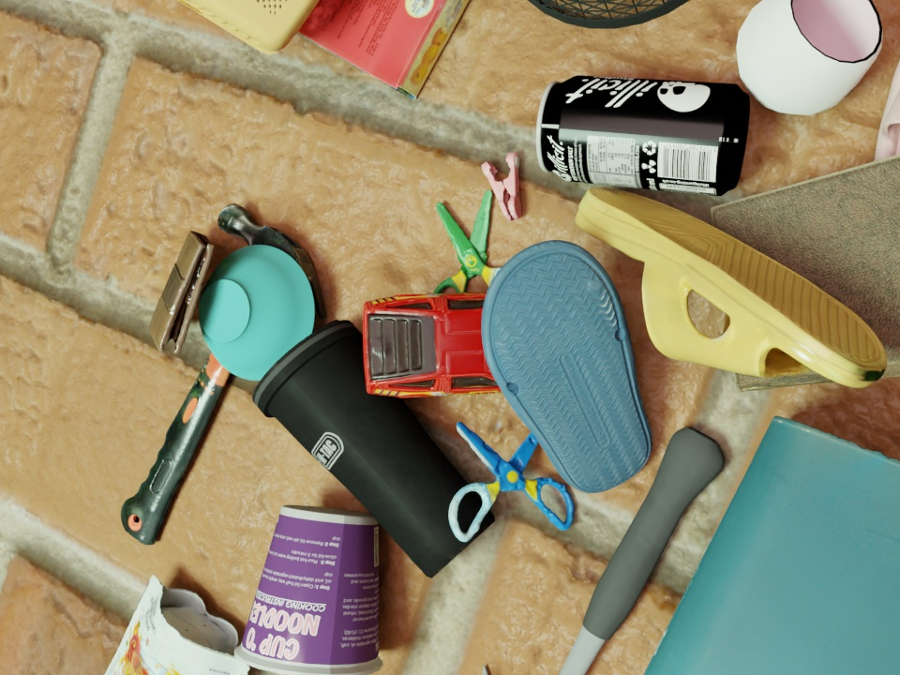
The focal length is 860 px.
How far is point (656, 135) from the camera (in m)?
0.607
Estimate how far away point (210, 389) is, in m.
0.795
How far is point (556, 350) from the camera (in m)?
0.609
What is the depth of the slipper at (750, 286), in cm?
59.4
